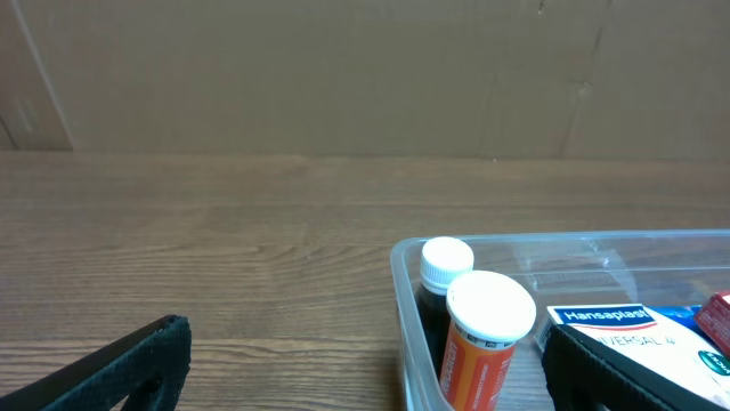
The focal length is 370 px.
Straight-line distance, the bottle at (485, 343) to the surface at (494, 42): 51.4 centimeters.
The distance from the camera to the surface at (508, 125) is 59.9 centimeters.
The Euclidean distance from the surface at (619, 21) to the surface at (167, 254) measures 66.7 centimeters.
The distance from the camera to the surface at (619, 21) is 52.7 centimeters.
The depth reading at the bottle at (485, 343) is 13.4 centimeters.
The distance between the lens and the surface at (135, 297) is 32.6 centimeters.
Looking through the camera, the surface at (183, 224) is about 42.6 centimeters away.
